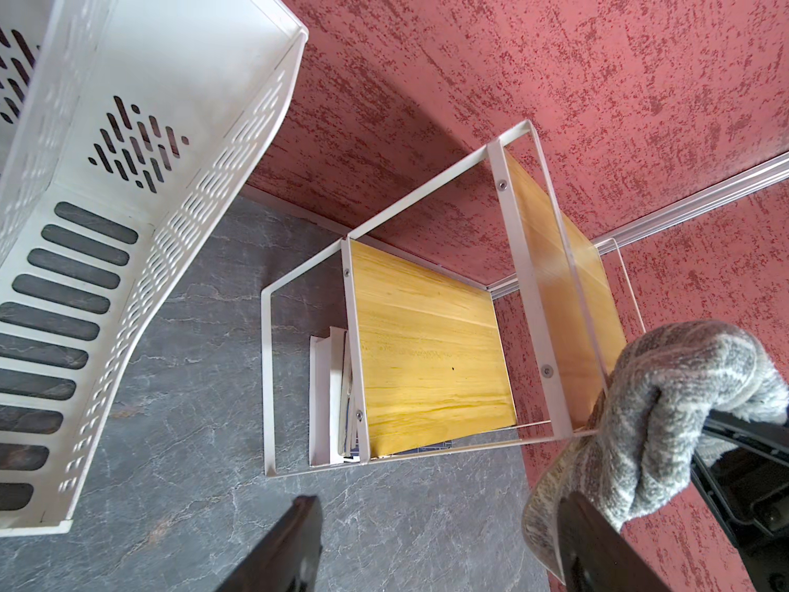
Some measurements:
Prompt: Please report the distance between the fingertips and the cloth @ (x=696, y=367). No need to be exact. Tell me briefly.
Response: Approximately 13cm.

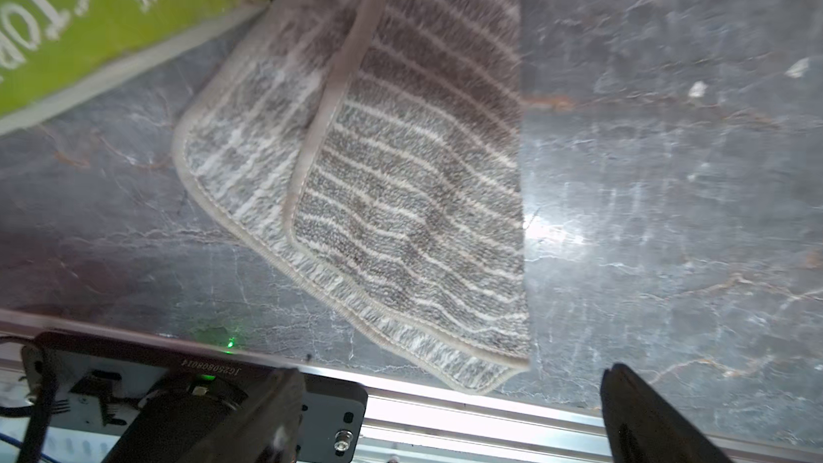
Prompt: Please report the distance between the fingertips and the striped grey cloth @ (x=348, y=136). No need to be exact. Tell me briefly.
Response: Approximately 11cm.

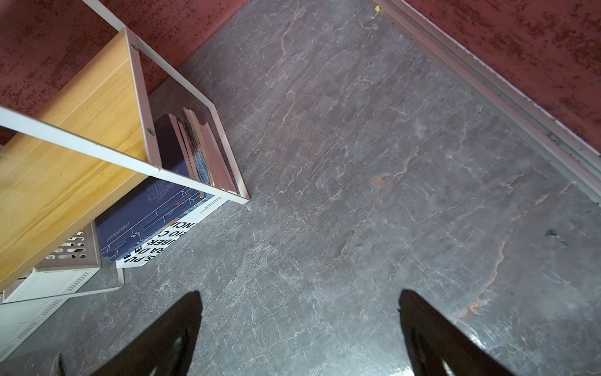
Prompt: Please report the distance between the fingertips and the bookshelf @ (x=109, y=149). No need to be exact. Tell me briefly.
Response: Approximately 16cm.

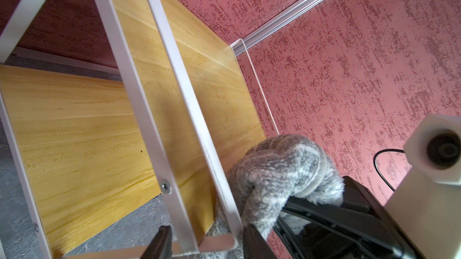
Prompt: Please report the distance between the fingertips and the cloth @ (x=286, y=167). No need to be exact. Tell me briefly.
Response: Approximately 6cm.

